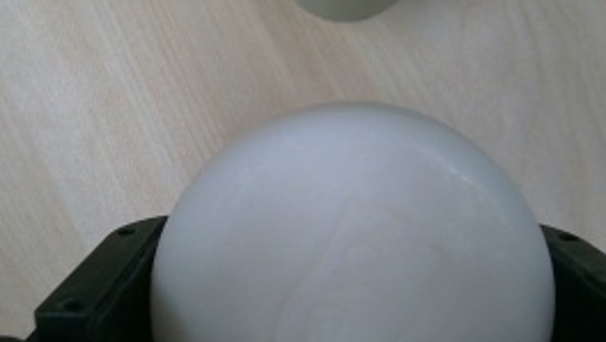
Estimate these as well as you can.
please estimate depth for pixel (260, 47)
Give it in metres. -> 0.157 m.
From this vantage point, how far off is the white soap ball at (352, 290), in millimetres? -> 67 mm.
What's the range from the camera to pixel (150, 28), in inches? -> 6.2 in.
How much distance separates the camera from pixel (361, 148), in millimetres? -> 70 mm.
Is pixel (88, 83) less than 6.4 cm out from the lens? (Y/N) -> N.
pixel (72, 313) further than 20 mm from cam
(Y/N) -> Y.
